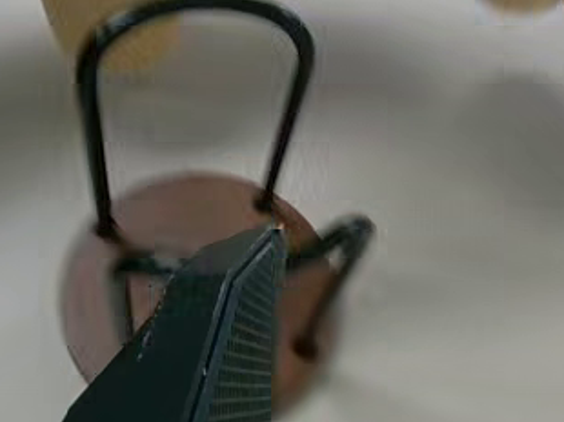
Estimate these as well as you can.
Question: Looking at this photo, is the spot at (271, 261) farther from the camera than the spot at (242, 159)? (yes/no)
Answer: No.

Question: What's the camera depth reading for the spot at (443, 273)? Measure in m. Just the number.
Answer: 0.318

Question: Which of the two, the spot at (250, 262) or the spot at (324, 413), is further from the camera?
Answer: spot at (324, 413)

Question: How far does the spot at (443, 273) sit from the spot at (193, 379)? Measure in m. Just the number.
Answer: 0.262

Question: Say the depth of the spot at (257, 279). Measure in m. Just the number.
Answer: 0.087

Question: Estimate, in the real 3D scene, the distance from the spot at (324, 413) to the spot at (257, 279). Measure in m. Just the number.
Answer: 0.210

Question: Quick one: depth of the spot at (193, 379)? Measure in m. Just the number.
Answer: 0.069

